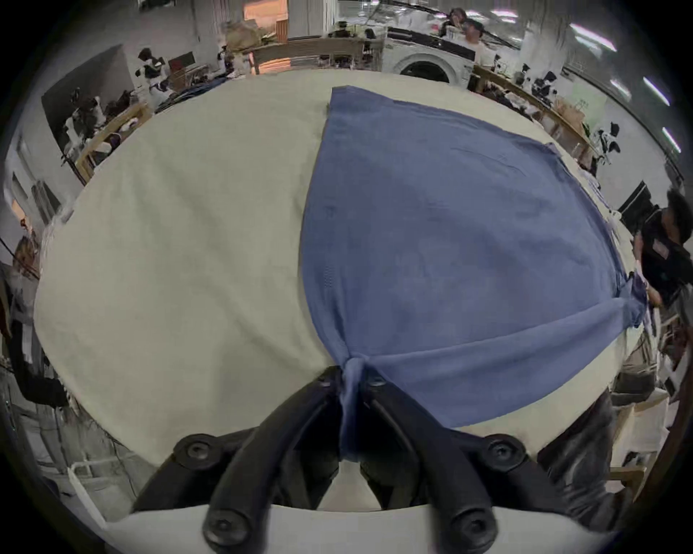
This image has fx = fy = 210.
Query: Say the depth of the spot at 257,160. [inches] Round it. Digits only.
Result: 7
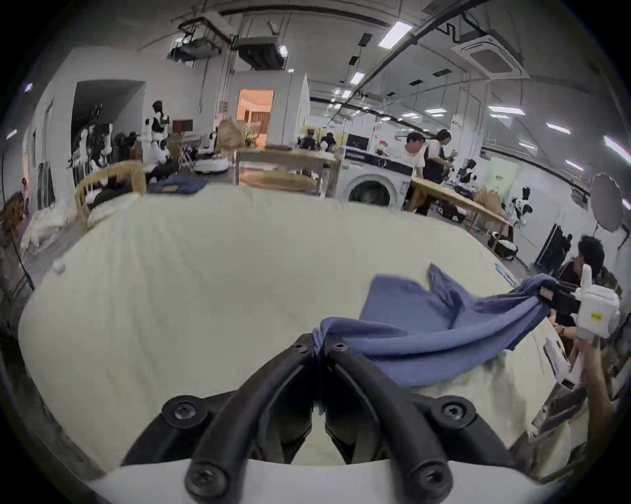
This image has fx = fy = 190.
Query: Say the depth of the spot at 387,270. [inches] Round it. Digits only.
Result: 19
